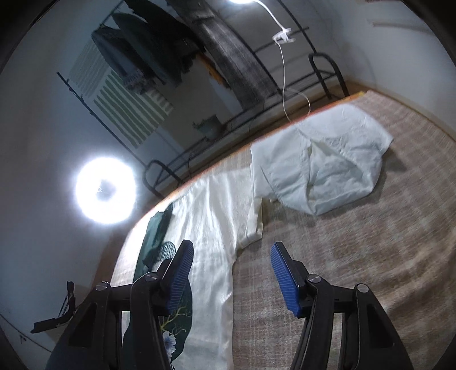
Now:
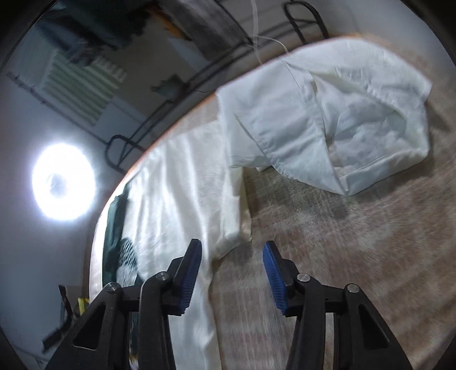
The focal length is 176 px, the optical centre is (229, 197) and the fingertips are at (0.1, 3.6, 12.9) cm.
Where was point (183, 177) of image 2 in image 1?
[223, 202]
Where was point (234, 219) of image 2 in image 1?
[253, 226]
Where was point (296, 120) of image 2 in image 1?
[294, 173]
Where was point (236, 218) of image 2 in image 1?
[255, 226]
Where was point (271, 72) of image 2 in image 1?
[287, 136]
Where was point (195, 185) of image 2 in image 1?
[231, 208]
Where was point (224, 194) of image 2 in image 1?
[249, 213]
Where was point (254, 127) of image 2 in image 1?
[270, 176]
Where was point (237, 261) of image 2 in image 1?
[252, 249]
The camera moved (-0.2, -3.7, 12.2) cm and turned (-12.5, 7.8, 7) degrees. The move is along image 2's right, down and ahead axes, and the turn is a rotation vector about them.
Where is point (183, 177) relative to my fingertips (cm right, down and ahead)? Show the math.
Same point in image 1: (223, 202)
Lens distortion: small
Corrected for the turn = (223, 202) rotated by (12.5, -7.8, -7) degrees = (197, 165)
Shift in x = 197 − 183 = 14 px
Pixels from centre = 197 − 229 = -32 px
Depth = (focal length × move right − pixels from centre × move ahead) ÷ shift = (176 × (-0.2) − (-32) × 12.2) ÷ 14 = (-35.2 − (-390.4)) ÷ 14 = 355.2 ÷ 14 = 25.4 cm
Right of the camera ≈ -6.8 cm
Down from the camera ≈ -3.1 cm
Offset = (right, down, depth) − fingertips = (-6.8, -3.1, 25.4) − (0.1, 3.6, 12.9) = (-6.9, -6.7, 12.5) cm
Would closing now pinch that exact spot? no
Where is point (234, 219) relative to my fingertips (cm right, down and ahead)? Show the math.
Same point in image 1: (253, 226)
Lens distortion: small
Corrected for the turn = (253, 226) rotated by (12.5, -7.8, -7) degrees = (230, 186)
Shift in y = 186 − 219 = -33 px
Pixels from centre = 186 − 197 = -11 px
Depth = (focal length × move down − pixels from centre × move ahead) ÷ shift = (176 × (-3.7) − (-11) × 12.2) ÷ (-33) = (-651.2 − (-134.2)) ÷ (-33) = -517 ÷ (-33) = 15.7 cm
Right of the camera = (x − centre x) × depth ÷ focal length = (234 − 229) × 15.7 ÷ 176 = 0.4 cm
Down from the camera = (y − centre y) × depth ÷ focal length = (219 − 197) × 15.7 ÷ 176 = 2.0 cm
Offset = (right, down, depth) − fingertips = (0.4, 2.0, 15.7) − (0.1, 3.6, 12.9) = (0.3, -1.6, 2.8) cm
Would closing now pinch that exact spot? no
